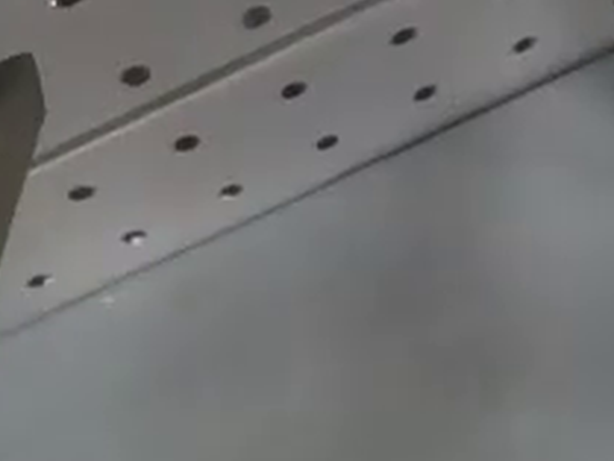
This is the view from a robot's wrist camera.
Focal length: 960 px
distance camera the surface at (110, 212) 21.5 centimeters
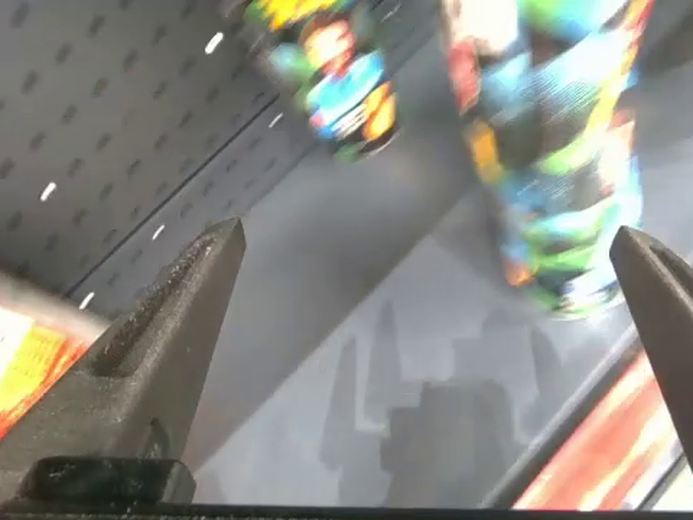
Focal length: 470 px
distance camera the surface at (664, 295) 9.5 centimeters
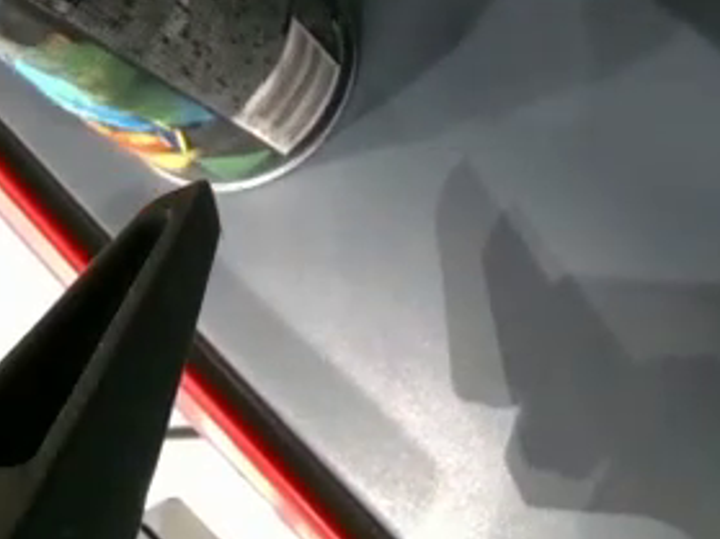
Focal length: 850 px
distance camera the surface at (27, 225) 25.1 centimeters
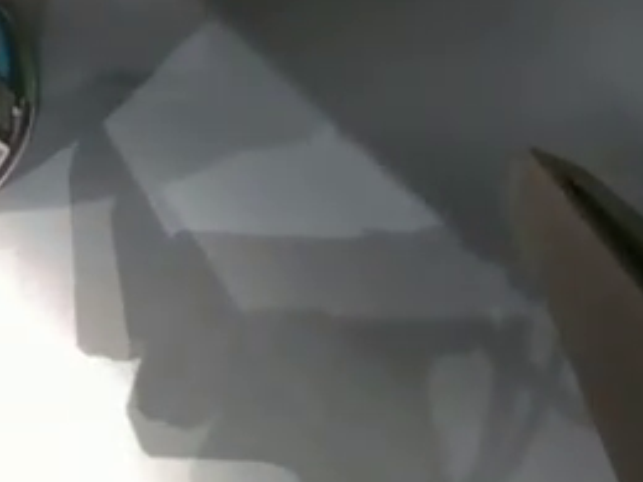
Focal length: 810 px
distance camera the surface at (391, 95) 22.9 centimeters
